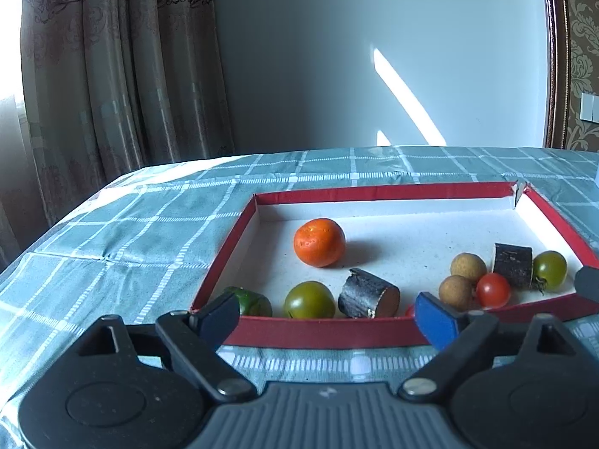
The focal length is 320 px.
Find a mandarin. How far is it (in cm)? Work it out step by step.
Pixel: (319, 240)
Opposite edges: (295, 252), (344, 233)
Apparent span = sqrt((344 - 295)**2 + (252 - 233)**2) = 53 px
True span ~ 4.5 cm
Distance from the camera = focal length * true span / apparent span = 320 * 4.5 / 53 = 27.2 cm
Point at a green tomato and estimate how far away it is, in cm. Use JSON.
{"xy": [550, 267], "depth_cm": 20.4}
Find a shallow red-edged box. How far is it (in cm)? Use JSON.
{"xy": [406, 232], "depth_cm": 31.4}
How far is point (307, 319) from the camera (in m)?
0.18
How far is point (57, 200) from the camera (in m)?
0.61
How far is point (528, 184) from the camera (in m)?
0.32
